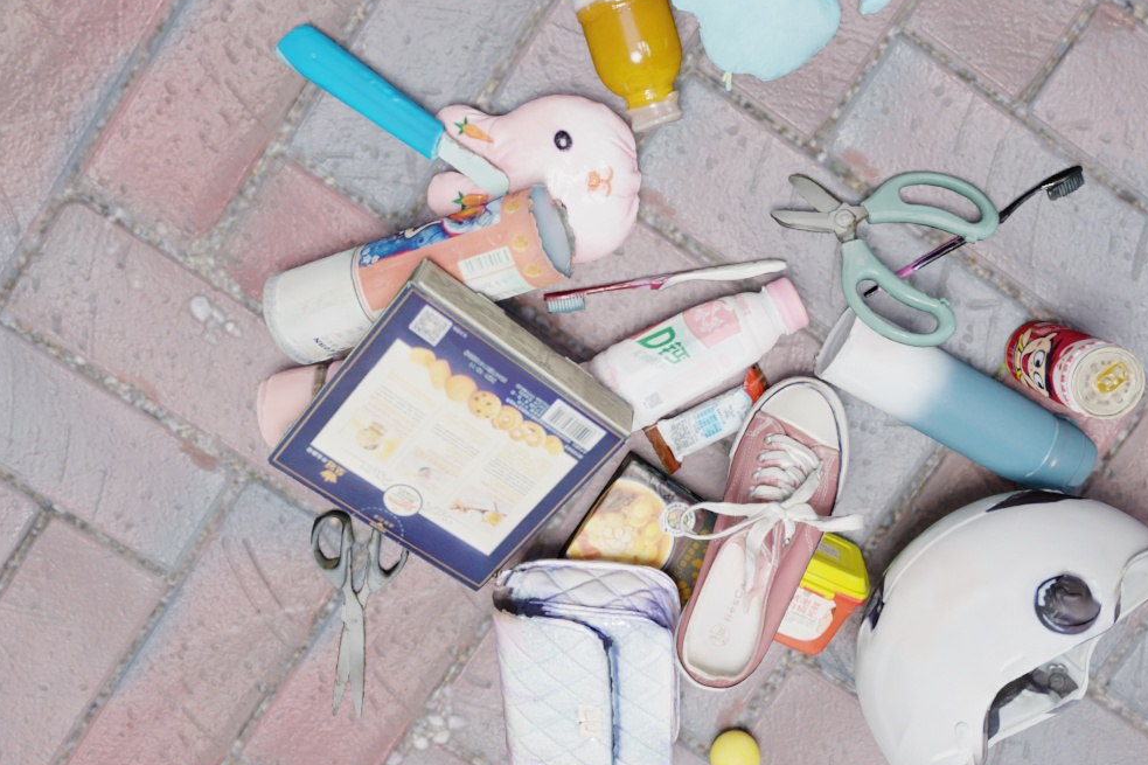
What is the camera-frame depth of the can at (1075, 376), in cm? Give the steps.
Edge pixels: (1006, 344), (1144, 392)
True span parallel to the image plane ≈ 10.5 cm
Span in pixels = sqrt((1144 - 1006)^2 + (392 - 344)^2) = 146 px
Focal length ≈ 1070 px
Depth = focal length * true span / span in pixels = 1070 * 10.5 / 146 = 77.0 cm
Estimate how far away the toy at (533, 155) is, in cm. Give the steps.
Edge pixels: (429, 183), (642, 181)
True span parallel to the image plane ≈ 15.5 cm
Span in pixels = sqrt((642 - 429)^2 + (183 - 181)^2) = 213 px
Depth = focal length * true span / span in pixels = 1070 * 15.5 / 213 = 77.9 cm
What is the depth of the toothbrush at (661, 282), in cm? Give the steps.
Edge pixels: (546, 305), (786, 264)
True span parallel to the image plane ≈ 18.5 cm
Span in pixels = sqrt((786 - 546)^2 + (305 - 264)^2) = 243 px
Depth = focal length * true span / span in pixels = 1070 * 18.5 / 243 = 81.5 cm
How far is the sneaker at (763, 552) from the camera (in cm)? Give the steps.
Edge pixels: (843, 409), (674, 641)
True span parallel to the image plane ≈ 19.9 cm
Span in pixels = sqrt((843 - 674)^2 + (641 - 409)^2) = 287 px
Depth = focal length * true span / span in pixels = 1070 * 19.9 / 287 = 74.2 cm
